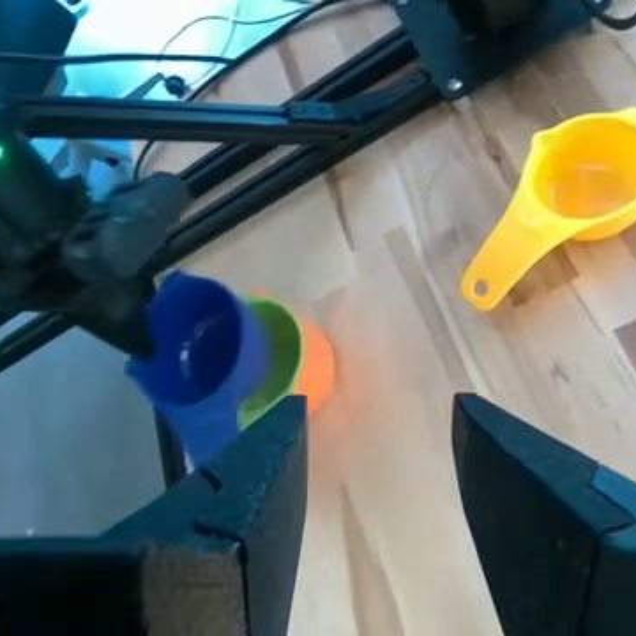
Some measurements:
Operator: A vertical partition drawn in the image halfway between the blue cup and the handle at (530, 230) splits the picture in two. Which part holds the blue cup: right or left?
Robot: Left.
Operator: From the camera's angle, does the blue cup head right if it's pushed away from the handle?
Robot: No.
Operator: Scanning upward from the bottom edge of the image, which of the blue cup or the handle do you hit last?
Robot: The handle.
